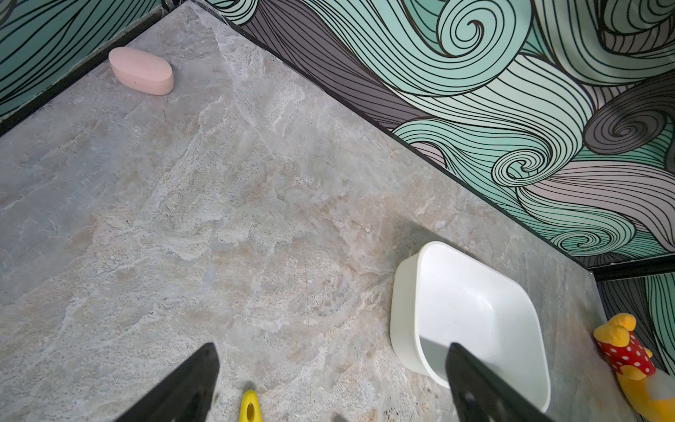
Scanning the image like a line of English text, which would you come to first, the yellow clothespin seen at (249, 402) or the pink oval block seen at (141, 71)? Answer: the pink oval block
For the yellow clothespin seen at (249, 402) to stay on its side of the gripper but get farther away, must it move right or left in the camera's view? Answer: left
